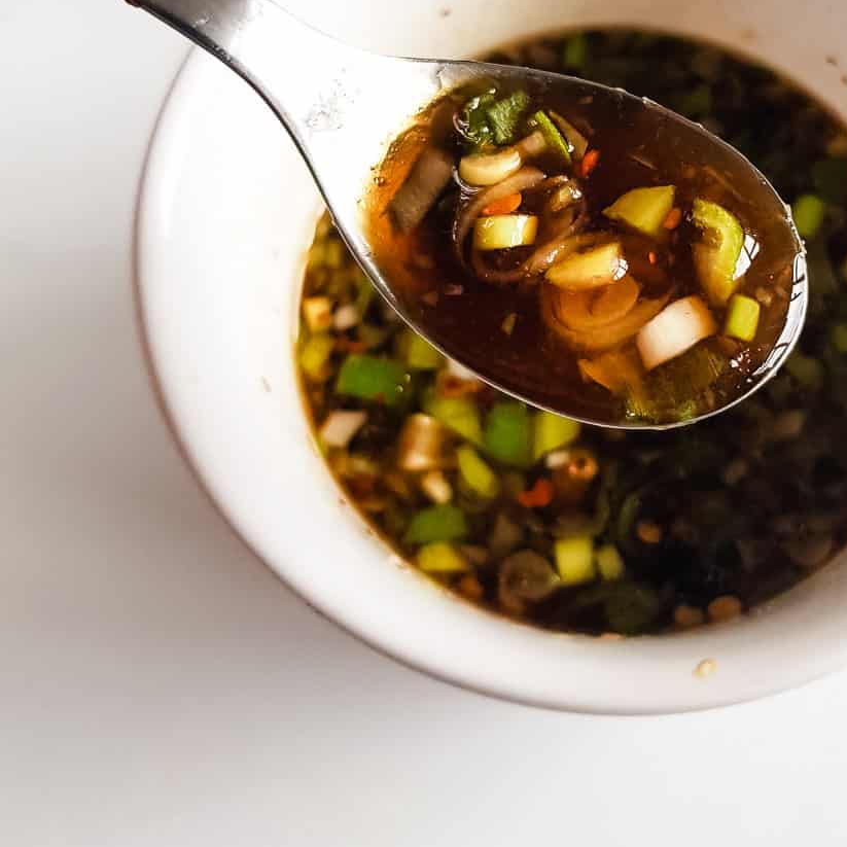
Determine whether the sauce in spoon @ column 587, row 249 is wider than 2 centimeters.
=> Yes.
